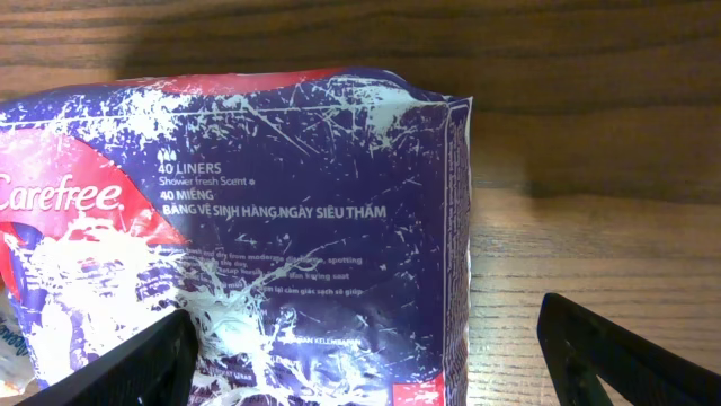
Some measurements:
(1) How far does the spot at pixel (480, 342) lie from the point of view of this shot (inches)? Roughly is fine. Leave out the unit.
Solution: 5
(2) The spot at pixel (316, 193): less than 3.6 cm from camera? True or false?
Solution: False
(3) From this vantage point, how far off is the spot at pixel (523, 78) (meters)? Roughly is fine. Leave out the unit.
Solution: 0.11
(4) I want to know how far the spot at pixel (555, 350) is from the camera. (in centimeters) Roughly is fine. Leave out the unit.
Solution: 9
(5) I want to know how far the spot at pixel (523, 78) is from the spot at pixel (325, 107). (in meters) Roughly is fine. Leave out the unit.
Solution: 0.07
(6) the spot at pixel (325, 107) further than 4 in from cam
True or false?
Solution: False
